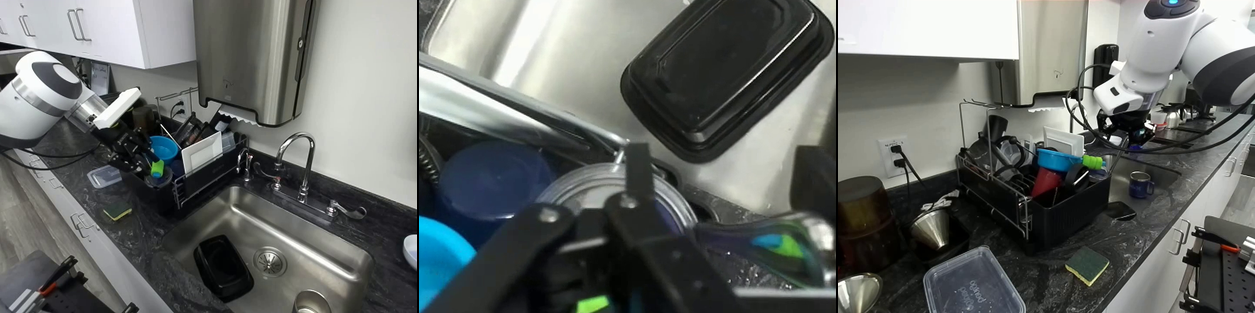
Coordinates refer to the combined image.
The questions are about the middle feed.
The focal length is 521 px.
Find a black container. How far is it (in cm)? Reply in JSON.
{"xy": [732, 61], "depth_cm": 56.6}
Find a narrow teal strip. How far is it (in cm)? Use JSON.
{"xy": [635, 312], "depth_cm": 10.6}
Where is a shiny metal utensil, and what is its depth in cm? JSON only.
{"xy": [817, 241], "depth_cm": 14.0}
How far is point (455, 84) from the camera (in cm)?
21.1
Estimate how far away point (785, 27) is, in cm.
55.9
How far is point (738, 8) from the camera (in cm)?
58.2
